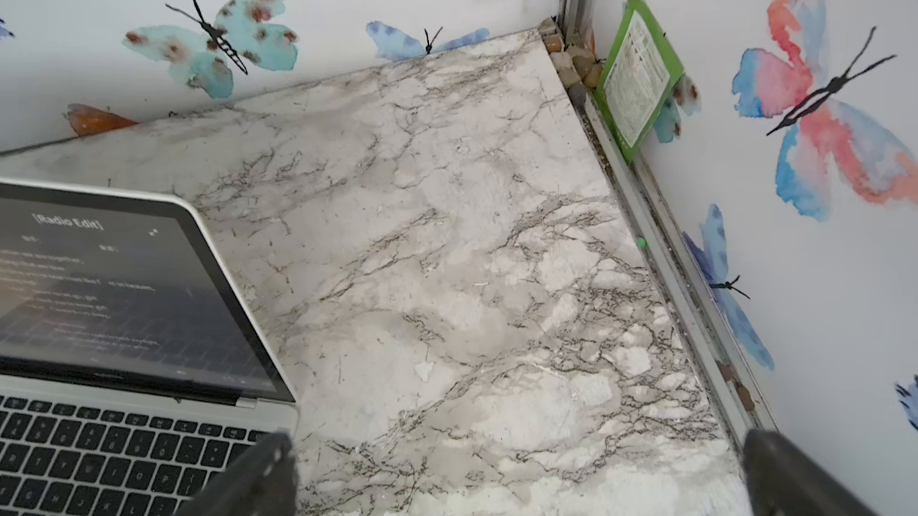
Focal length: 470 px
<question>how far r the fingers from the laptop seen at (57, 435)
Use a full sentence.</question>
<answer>Measured at the fingertips, my distance to the laptop seen at (57, 435) is 438 mm.</answer>
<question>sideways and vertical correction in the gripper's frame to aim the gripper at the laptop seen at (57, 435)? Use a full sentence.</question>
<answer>The sideways and vertical offset from the gripper's axis to the laptop seen at (57, 435) is 341 mm to the left and 215 mm down.</answer>
